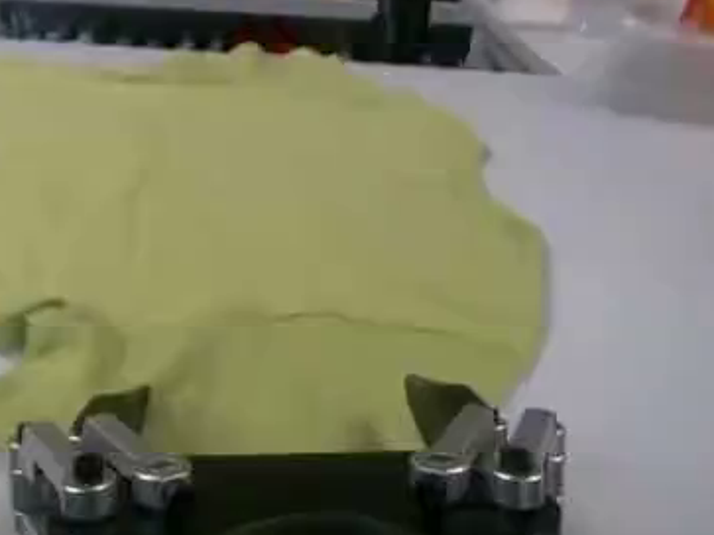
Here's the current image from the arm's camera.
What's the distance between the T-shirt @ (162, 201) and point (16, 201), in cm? ~8.3 centimetres
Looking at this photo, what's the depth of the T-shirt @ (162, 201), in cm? 37.1 centimetres from the camera.
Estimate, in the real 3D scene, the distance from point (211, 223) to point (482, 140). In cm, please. About 24.5 centimetres, straight-line.
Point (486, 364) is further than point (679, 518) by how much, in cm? Just about 5.2 centimetres.
